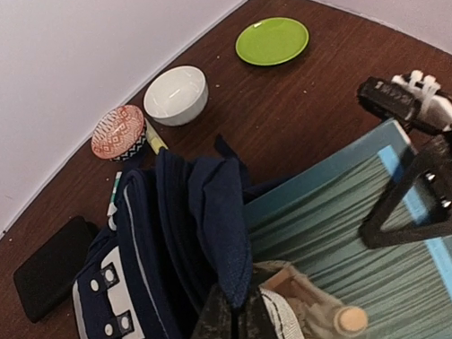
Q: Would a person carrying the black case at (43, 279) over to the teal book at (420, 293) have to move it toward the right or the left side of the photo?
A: right
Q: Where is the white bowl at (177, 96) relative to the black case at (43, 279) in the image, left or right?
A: right
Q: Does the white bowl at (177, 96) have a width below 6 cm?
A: no
